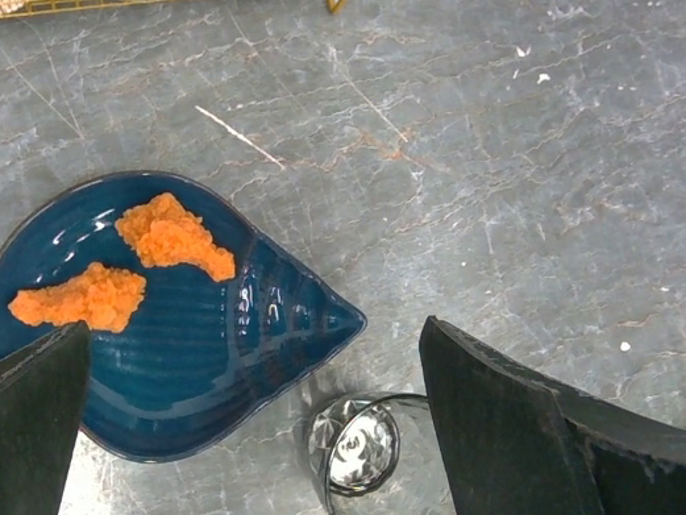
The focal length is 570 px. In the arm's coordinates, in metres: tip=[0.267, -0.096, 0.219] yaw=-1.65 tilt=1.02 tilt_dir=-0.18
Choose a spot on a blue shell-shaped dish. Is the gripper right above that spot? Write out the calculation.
Blue shell-shaped dish: at (219, 344)
Where the gripper would land: (208, 341)
Gap right in the picture: about 0.006 m
Gap up in the picture: about -0.002 m
Picture right, in the arm's axes = (cos(yaw), sin(yaw)) = (cos(-1.65), sin(-1.65)) = (-0.079, -0.997)
Picture up, in the arm's axes = (-sin(yaw), cos(yaw)) = (0.997, -0.079)
Move = gap right * picture right + gap up * picture up = 0.006 * (-0.079, -0.997) + (-0.002) * (0.997, -0.079) = (-0.002, -0.006) m
Goal = tip + move = (0.267, -0.096) + (-0.002, -0.006) = (0.265, -0.102) m
Distance to move = sqrt((-0.002)^2 + (-0.006)^2) = 0.006 m
Lined up (within 0.02 m)? 0.006 < 0.02, so yes
